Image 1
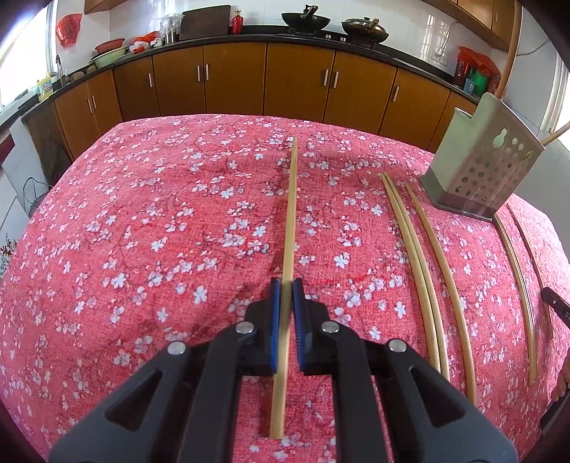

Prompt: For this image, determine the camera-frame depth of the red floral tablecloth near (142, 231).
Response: 0.143 meters.

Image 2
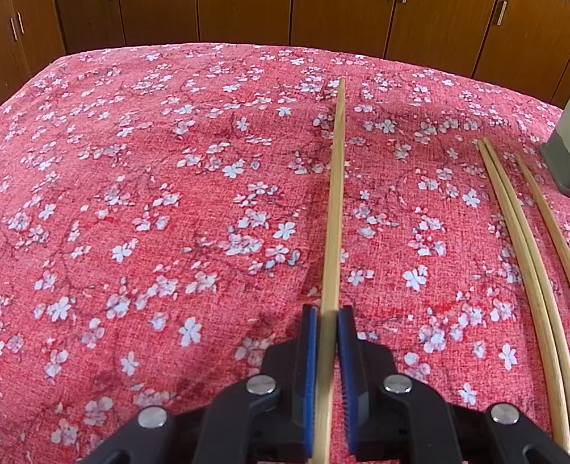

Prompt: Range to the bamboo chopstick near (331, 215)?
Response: 0.157 meters.

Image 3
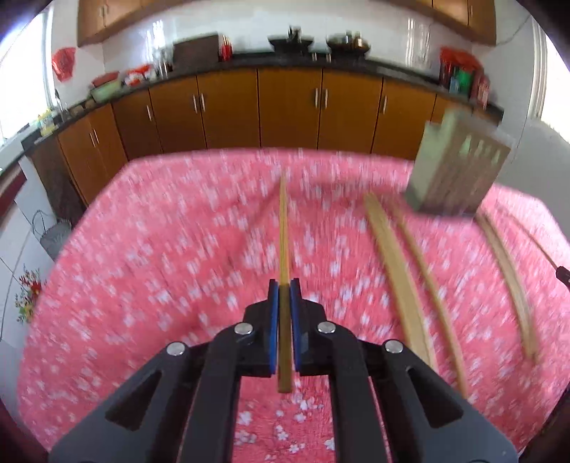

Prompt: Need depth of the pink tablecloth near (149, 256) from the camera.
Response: 0.194 meters.

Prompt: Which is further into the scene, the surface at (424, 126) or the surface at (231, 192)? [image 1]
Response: The surface at (424, 126).

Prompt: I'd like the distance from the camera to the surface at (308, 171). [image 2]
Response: 0.181 meters.

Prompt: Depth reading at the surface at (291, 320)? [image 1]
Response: 0.119 meters.

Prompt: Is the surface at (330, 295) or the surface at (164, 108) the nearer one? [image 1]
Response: The surface at (330, 295).

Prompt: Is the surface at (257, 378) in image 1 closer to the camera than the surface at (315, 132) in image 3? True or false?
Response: True.

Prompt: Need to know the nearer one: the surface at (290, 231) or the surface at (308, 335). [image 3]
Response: The surface at (308, 335).

